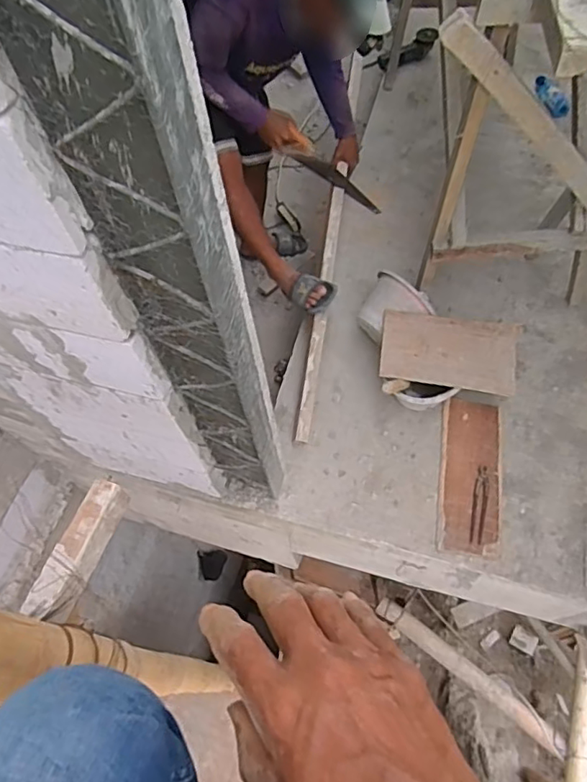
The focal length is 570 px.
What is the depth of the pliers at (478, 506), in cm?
157.7
